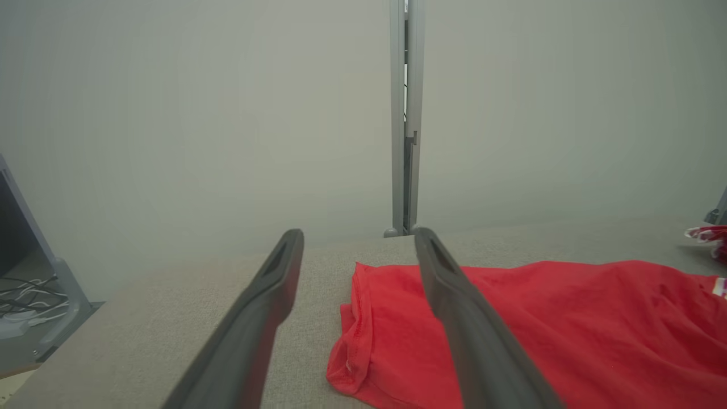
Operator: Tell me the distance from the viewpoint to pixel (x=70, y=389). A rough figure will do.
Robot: 248 mm.
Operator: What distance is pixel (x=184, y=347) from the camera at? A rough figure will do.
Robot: 287 mm.
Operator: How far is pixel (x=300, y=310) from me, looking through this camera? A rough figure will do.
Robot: 325 mm.
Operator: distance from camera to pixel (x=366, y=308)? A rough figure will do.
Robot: 275 mm.
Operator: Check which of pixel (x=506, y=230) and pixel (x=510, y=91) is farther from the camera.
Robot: Pixel (x=510, y=91).
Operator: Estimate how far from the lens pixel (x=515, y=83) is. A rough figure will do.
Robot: 659 mm.
